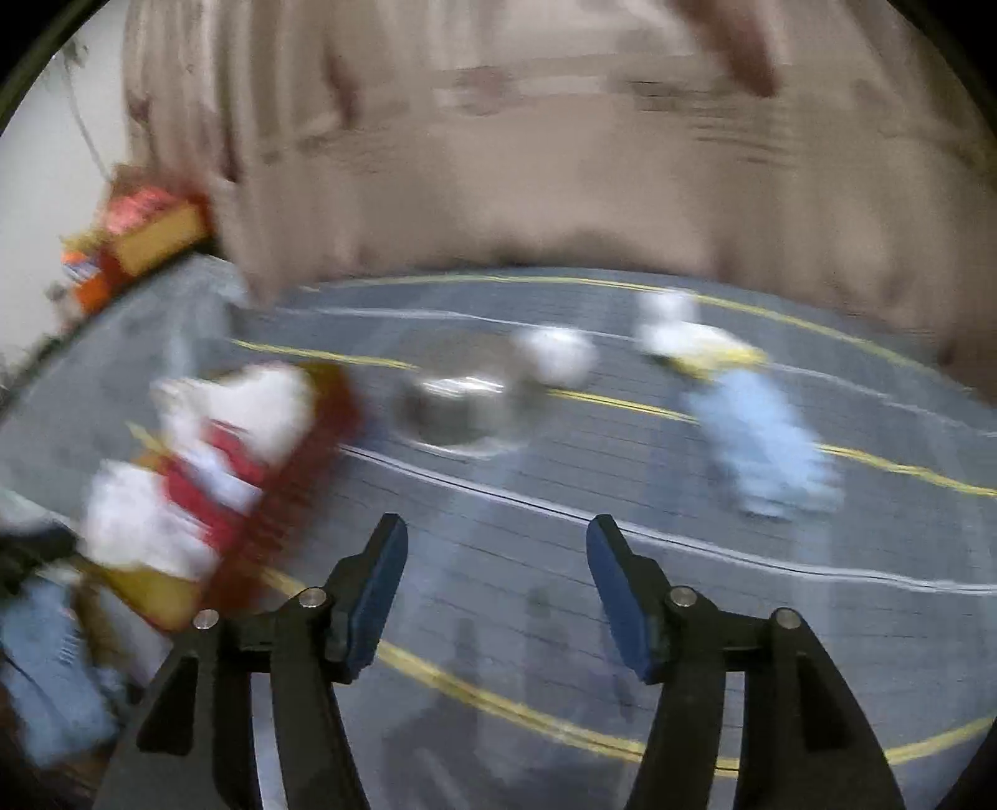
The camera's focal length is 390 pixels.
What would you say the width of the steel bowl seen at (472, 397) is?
My estimate is 0.105 m.
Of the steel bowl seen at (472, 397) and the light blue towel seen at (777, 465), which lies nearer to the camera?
That's the light blue towel.
